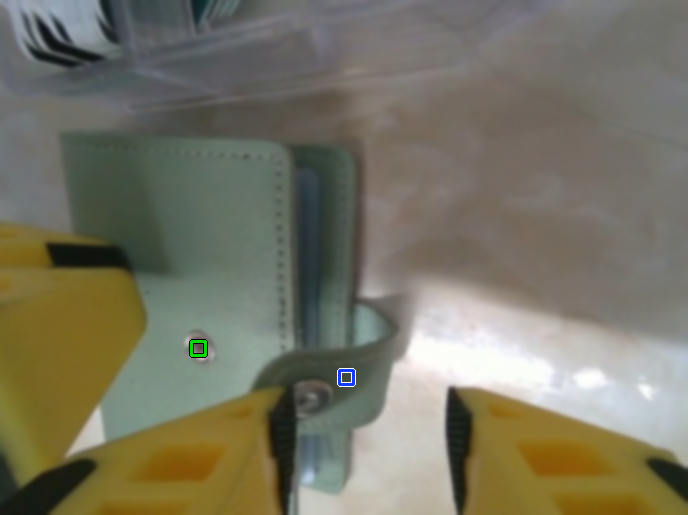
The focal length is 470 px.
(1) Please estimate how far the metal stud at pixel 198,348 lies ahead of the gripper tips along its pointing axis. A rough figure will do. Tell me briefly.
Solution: Close to 28 millimeters.
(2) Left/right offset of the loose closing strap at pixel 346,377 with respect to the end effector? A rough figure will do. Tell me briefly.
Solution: 6 millimeters to the left or so.
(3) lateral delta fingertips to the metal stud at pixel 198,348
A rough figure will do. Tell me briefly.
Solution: About 45 millimeters to the left.
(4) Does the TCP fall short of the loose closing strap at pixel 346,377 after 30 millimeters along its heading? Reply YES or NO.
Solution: NO
